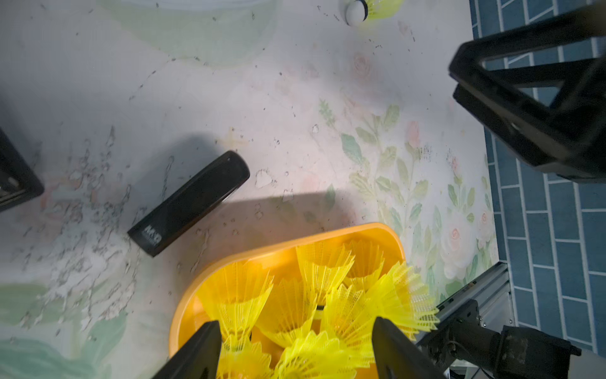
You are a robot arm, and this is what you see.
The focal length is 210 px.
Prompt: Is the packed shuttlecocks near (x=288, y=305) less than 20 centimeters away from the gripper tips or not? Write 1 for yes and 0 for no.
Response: 1

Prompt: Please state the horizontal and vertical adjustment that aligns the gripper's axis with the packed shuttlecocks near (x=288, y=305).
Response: left: 0.8 centimeters, down: 10.9 centimeters

